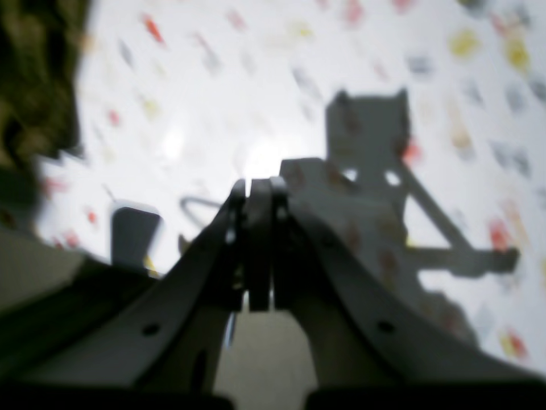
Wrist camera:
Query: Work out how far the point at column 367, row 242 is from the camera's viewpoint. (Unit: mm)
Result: Its depth is about 183 mm.
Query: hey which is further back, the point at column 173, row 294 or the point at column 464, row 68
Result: The point at column 464, row 68.
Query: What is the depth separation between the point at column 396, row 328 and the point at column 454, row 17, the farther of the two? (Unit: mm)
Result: It's 111 mm farther away.
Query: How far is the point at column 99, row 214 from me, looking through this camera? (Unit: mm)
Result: I'd say 198 mm.
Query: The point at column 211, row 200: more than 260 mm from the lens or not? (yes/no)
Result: No.
